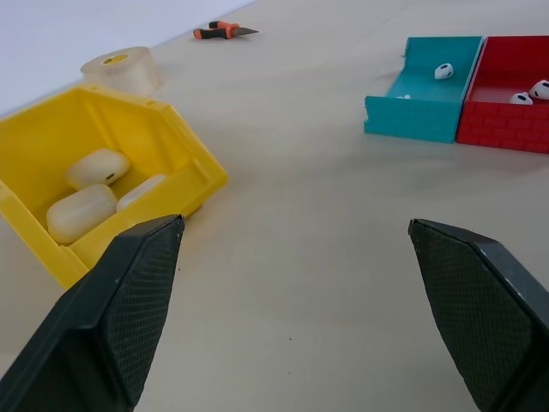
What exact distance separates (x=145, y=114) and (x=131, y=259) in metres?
0.24

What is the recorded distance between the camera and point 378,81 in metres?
0.41

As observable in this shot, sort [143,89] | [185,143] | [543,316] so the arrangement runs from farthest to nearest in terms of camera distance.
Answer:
[143,89], [185,143], [543,316]

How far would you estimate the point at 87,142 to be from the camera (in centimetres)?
33.7

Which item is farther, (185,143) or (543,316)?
(185,143)

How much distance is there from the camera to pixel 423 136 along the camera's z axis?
31.0 cm

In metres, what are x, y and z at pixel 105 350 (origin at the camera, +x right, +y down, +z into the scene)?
(-0.029, 0.025, 0.058)

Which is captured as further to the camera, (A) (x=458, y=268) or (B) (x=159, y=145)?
(B) (x=159, y=145)

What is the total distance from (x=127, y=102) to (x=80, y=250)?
0.440 ft

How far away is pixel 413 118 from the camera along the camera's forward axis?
30.2 cm

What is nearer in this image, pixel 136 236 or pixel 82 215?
pixel 136 236

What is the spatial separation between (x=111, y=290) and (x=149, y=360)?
0.078ft

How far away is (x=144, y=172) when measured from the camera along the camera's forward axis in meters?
0.33

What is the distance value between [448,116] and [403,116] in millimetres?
37

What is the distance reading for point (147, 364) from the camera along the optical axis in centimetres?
7.4

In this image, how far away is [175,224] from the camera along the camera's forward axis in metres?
0.09

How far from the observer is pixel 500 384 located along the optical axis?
0.06m

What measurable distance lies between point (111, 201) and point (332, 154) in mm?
203

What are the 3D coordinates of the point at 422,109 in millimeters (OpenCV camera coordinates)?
(129, -87, 290)

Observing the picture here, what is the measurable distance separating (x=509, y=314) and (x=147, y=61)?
1.834ft

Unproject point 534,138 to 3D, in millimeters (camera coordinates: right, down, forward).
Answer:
(211, -57, 267)

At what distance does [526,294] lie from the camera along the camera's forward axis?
0.198 feet

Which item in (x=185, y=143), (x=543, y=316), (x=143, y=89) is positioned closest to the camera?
(x=543, y=316)
